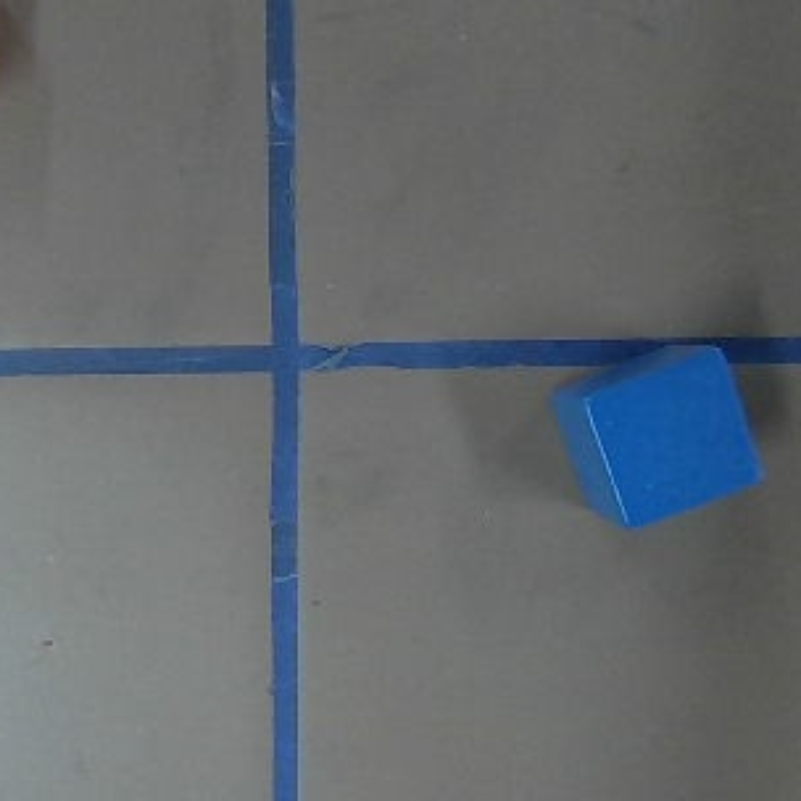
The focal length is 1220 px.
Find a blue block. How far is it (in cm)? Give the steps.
Location: (652, 425)
Edges: (576, 465), (742, 404)
Size in the image = √((742 − 576)² + (465 − 404)²) = 177 px
True size ≈ 5.7 cm
Depth = focal length × true size / size in the image = 1220 × 5.7 / 177 = 39.3 cm
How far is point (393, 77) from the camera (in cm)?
43.7
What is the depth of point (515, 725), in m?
0.479
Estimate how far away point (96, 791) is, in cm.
48.7
